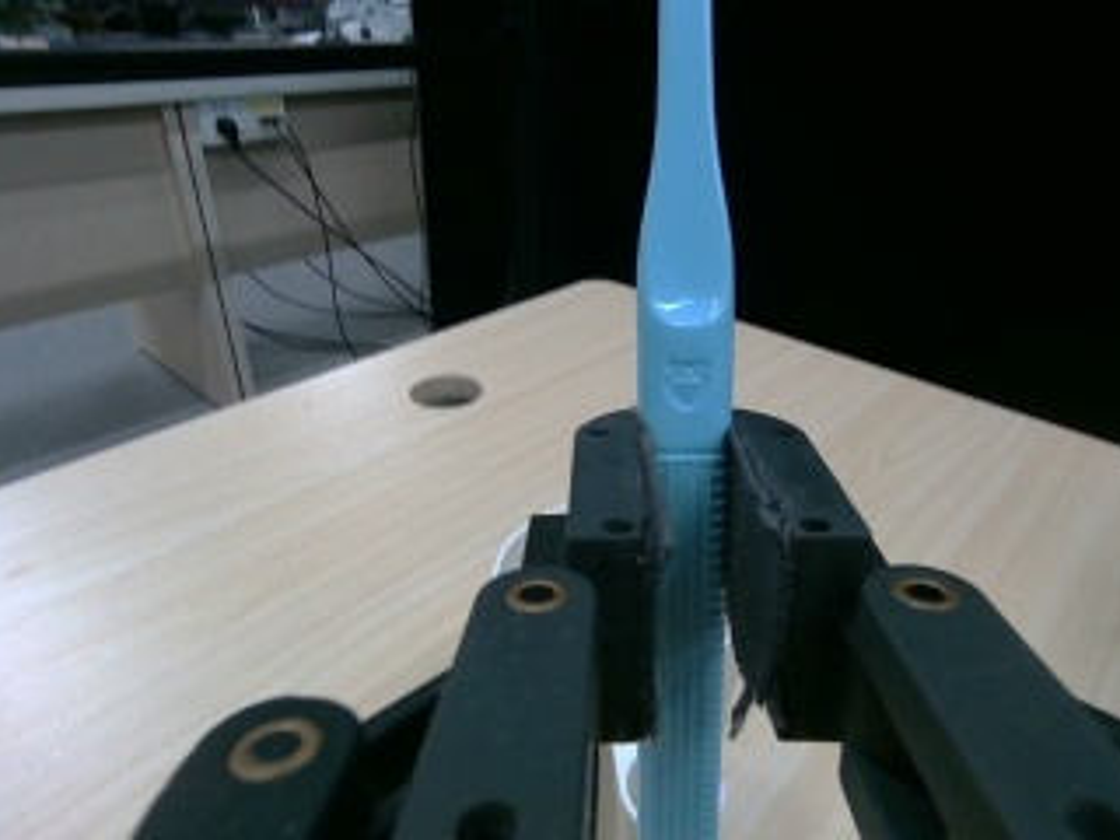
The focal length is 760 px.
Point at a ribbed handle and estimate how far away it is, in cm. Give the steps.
Position in the image: (687, 526)
Endpoints: (645, 420), (729, 420)
Size in pixels = 729 - 645 = 84 px
Physical size ≈ 1.1 cm
Distance from the camera = focal length * physical size / size in pixels = 760 * 1.1 / 84 = 10.0 cm
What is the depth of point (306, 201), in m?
1.590
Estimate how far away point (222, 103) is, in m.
1.381
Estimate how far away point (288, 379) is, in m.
1.687
